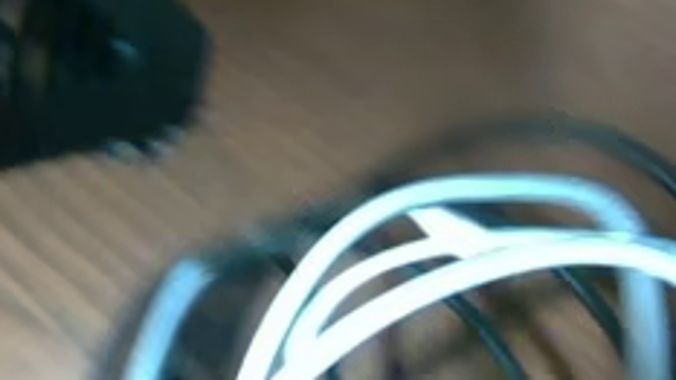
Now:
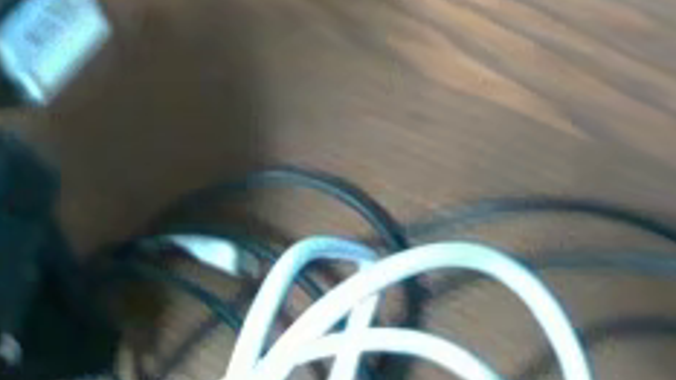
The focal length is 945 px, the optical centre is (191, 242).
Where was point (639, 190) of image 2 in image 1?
out of view
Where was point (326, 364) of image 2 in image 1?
out of view
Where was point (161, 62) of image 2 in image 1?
out of view
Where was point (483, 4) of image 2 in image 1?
out of view
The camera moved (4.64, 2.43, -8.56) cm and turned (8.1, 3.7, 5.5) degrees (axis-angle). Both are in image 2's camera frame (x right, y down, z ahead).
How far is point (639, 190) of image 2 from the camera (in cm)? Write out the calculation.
Match in image 1: out of view, so can't triangulate
Depth ≈ 31.8 cm
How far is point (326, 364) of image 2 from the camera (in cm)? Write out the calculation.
Match in image 1: out of view, so can't triangulate
Depth ≈ 31.9 cm
